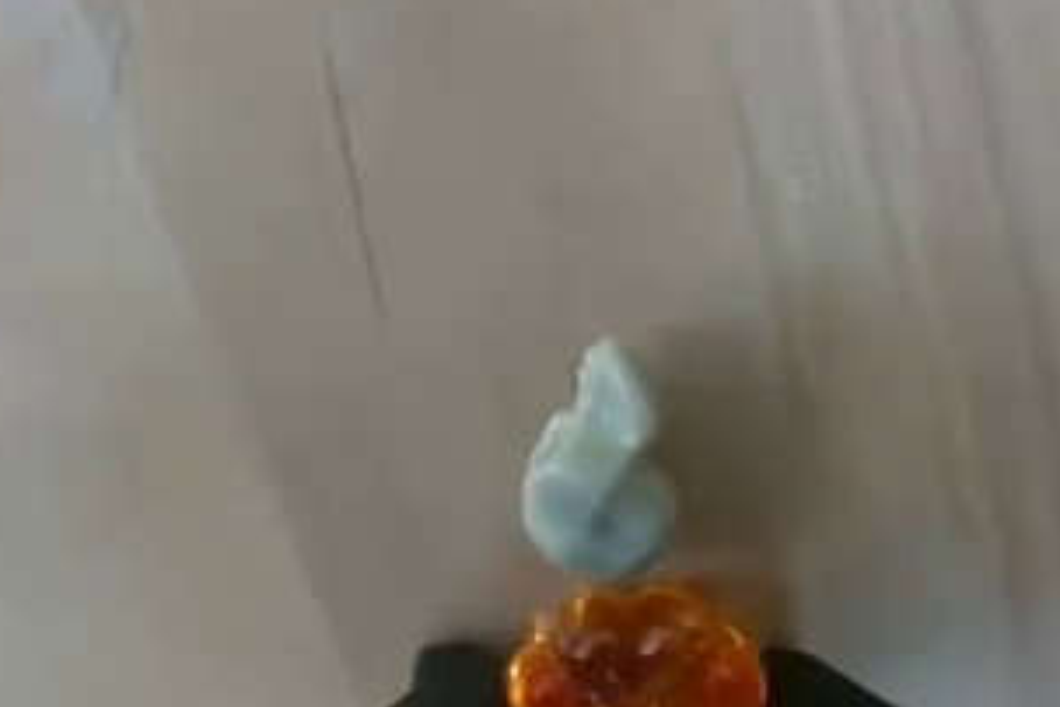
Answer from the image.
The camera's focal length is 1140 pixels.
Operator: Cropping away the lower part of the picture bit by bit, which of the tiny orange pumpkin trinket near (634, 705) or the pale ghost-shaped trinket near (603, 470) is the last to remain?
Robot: The pale ghost-shaped trinket
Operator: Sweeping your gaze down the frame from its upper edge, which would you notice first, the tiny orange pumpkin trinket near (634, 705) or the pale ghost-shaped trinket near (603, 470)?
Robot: The pale ghost-shaped trinket
